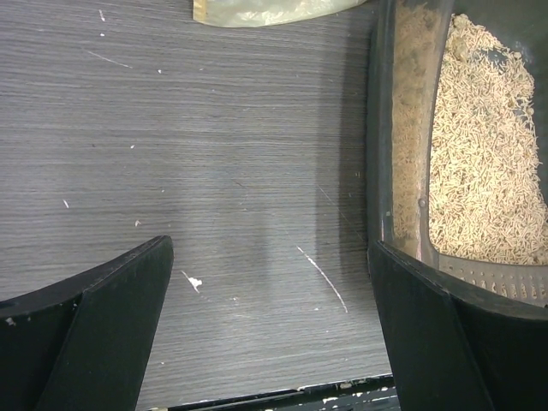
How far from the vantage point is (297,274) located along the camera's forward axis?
12.09 inches

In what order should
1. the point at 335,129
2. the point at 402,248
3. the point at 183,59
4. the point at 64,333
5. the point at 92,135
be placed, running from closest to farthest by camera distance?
the point at 64,333
the point at 402,248
the point at 92,135
the point at 183,59
the point at 335,129

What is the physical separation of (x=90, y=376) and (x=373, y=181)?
9.92 inches

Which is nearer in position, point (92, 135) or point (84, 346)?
point (84, 346)

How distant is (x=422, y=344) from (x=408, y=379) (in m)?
0.018

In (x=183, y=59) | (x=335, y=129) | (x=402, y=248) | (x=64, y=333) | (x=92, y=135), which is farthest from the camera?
(x=335, y=129)

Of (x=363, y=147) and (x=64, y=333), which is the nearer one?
(x=64, y=333)

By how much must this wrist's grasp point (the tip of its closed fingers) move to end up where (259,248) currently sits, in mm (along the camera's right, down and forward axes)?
(-11, 20, 151)

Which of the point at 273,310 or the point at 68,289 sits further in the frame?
the point at 273,310

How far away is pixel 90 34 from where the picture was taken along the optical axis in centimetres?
28.5

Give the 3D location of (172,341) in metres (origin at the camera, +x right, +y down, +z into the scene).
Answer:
(-0.084, 0.111, 0.276)

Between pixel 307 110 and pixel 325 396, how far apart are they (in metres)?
0.267

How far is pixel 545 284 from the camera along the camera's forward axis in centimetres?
27.9

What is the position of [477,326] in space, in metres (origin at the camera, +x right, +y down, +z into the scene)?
(0.044, 0.026, 0.071)

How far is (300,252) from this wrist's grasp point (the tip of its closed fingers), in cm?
16.5

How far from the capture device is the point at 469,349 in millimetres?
74

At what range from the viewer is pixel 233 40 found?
0.315 meters

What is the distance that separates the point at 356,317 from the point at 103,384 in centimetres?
26.6

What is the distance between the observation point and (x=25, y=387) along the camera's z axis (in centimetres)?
6.5

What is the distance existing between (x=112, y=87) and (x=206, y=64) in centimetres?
8.5

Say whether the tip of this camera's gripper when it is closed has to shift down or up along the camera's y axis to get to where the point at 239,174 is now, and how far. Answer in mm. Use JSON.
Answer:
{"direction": "up", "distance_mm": 46}

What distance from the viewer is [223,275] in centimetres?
29.1

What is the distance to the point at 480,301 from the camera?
8.0 cm

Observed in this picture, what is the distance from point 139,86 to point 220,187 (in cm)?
11.2

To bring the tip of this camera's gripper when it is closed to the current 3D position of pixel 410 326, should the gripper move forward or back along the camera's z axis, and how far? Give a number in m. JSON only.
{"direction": "back", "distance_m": 0.045}

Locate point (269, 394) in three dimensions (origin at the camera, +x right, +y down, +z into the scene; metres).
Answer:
(-0.004, 0.164, 0.291)

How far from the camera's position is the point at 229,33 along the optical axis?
31.5 centimetres
